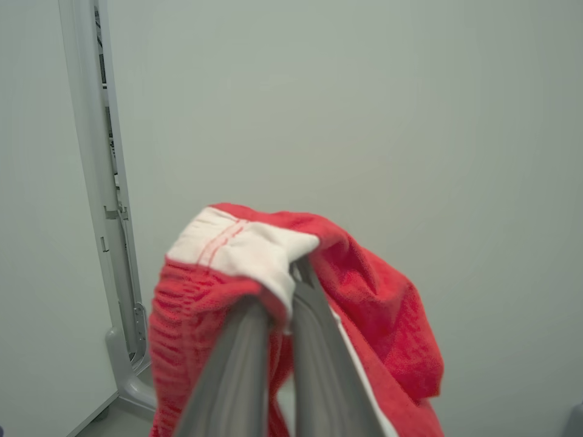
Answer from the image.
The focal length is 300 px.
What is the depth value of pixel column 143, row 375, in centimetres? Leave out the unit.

79.8

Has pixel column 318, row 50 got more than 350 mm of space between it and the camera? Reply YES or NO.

YES.

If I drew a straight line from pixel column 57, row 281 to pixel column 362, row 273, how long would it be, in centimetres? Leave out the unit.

63.8

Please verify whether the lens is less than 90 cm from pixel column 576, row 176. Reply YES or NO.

YES.

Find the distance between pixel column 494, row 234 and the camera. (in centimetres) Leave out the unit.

50.9

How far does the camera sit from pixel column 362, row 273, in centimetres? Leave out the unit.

11.9

